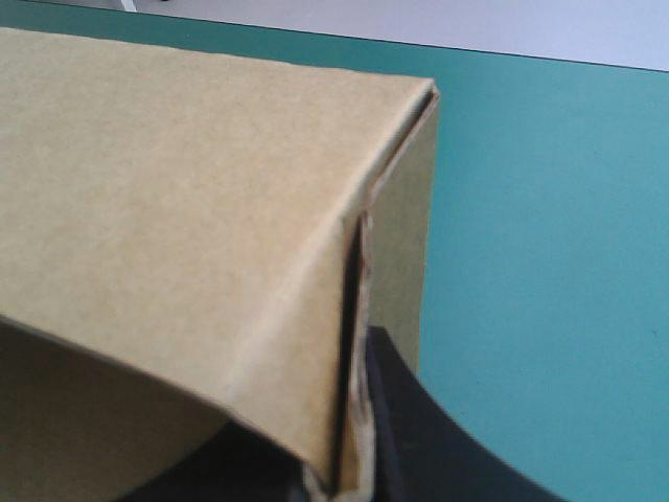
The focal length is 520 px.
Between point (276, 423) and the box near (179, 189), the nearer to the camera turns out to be point (276, 423).
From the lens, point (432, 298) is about 11.1 inches away.
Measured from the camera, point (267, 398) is 2.8 inches away.
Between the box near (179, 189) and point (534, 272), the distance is 9.3 inches.
